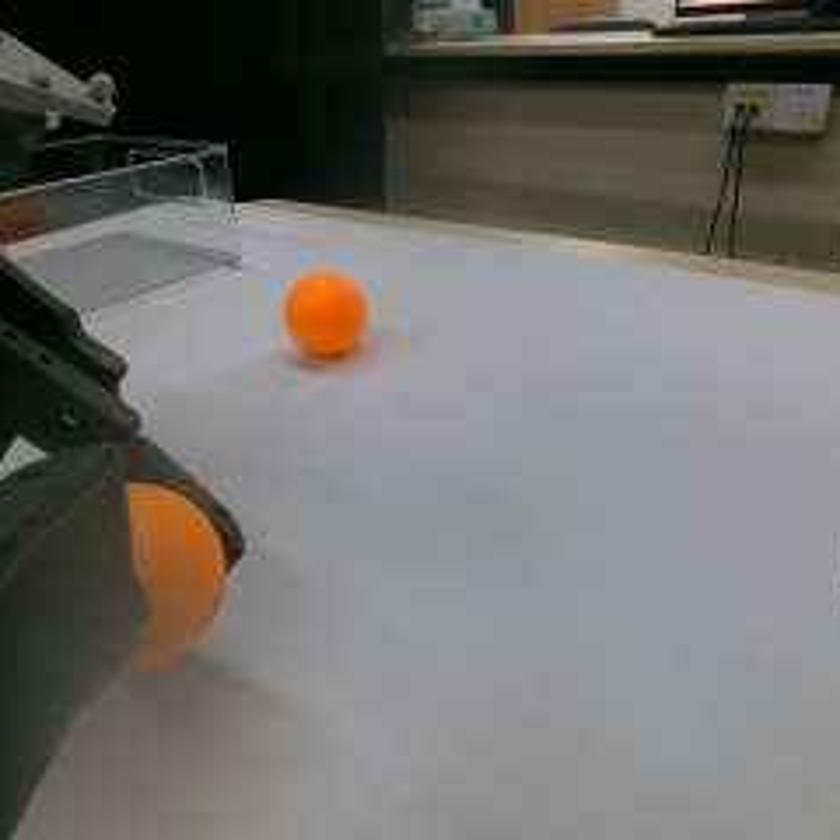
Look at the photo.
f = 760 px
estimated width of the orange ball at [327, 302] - 3.8 cm
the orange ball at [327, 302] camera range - 35.3 cm
